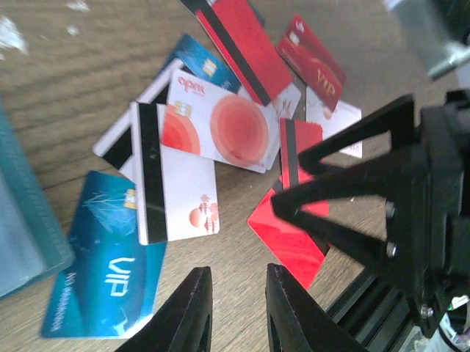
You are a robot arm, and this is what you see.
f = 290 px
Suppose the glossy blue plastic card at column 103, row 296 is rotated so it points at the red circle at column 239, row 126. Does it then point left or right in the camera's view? Right.
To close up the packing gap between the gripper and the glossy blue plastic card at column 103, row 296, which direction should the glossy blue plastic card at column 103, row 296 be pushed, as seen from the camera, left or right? Right.
